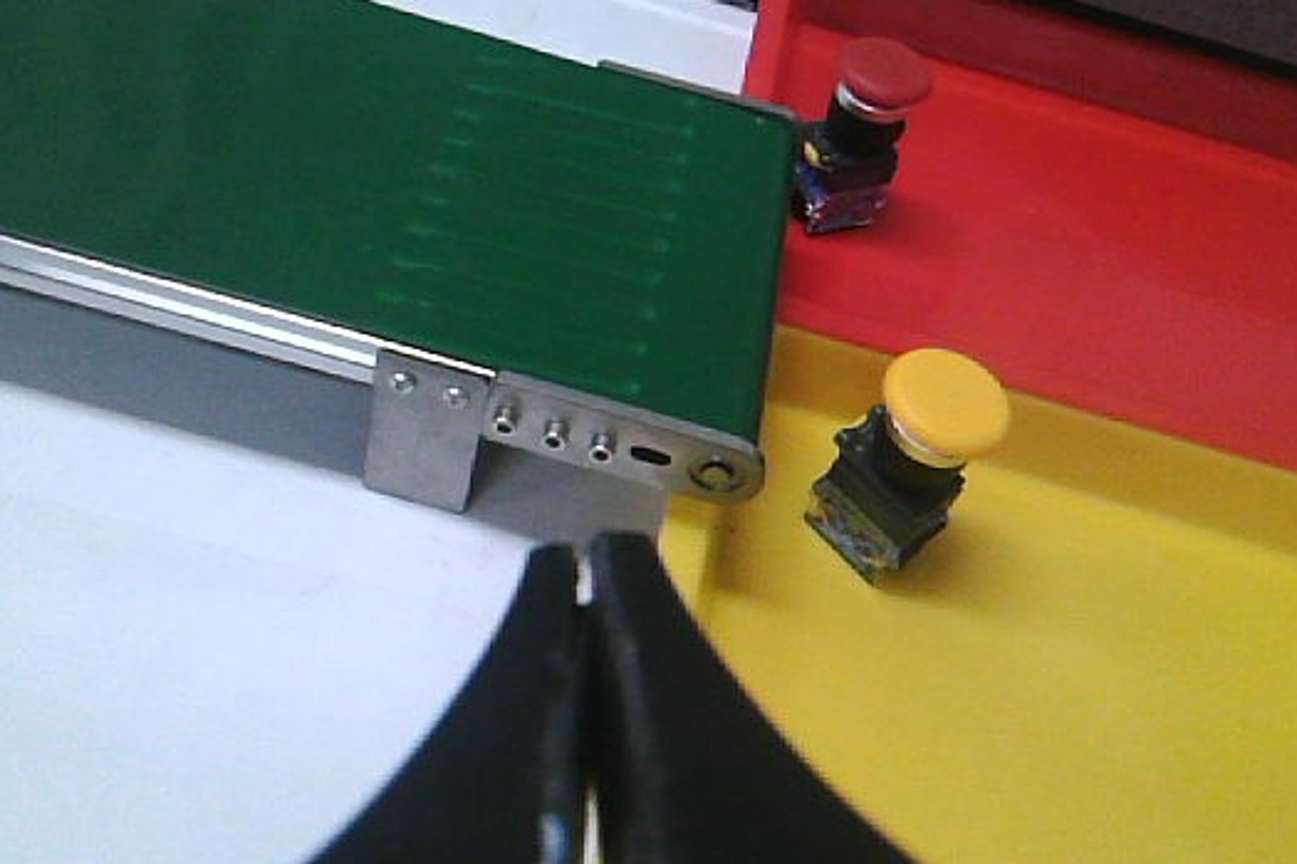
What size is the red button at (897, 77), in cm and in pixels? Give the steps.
Actual size ≈ 3.4 cm
Opposite edges: (843, 64), (932, 86)
Apparent size = √((932 − 843)² + (86 − 64)²) = 92 px
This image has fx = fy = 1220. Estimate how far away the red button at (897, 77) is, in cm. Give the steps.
Distance from the camera = focal length × actual size ÷ apparent size = 1220 × 3.4 ÷ 92 = 45.1 cm
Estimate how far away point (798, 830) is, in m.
0.068
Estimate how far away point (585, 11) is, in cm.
58.8
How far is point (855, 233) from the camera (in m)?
0.511
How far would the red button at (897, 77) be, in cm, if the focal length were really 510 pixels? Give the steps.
Distance from the camera = focal length × actual size ÷ apparent size = 510 × 3.4 ÷ 92 = 18.8 cm
